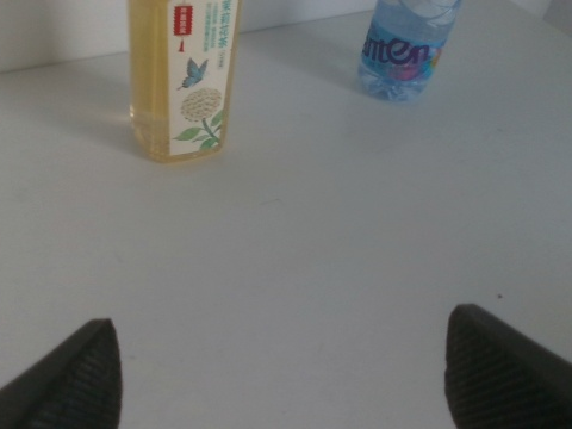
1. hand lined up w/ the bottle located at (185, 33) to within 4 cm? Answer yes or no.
No.
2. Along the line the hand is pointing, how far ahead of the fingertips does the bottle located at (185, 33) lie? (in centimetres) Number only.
22.9
